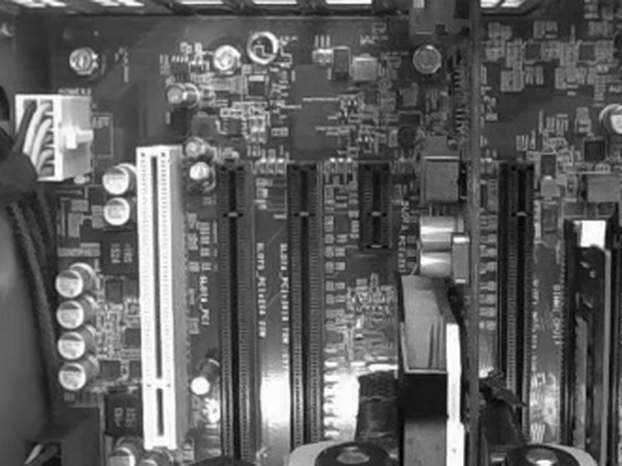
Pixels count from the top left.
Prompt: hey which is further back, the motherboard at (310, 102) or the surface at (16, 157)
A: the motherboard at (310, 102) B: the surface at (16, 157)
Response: A: the motherboard at (310, 102)

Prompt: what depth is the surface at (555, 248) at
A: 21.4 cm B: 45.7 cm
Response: A: 21.4 cm

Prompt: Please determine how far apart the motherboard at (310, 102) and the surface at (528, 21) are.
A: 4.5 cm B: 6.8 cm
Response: B: 6.8 cm

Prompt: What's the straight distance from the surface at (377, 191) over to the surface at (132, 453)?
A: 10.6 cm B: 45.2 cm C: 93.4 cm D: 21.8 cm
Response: A: 10.6 cm

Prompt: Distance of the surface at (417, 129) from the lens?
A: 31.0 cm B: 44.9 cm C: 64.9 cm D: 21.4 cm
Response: D: 21.4 cm

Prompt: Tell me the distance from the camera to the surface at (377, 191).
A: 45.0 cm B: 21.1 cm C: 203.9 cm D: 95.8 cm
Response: B: 21.1 cm

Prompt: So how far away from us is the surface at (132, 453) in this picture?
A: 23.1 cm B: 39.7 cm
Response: A: 23.1 cm

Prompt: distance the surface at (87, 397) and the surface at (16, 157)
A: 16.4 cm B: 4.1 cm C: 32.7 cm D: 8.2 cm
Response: D: 8.2 cm

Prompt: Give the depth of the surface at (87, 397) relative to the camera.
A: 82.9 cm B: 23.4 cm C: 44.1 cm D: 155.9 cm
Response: B: 23.4 cm

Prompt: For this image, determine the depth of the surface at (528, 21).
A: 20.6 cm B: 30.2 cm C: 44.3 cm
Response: A: 20.6 cm

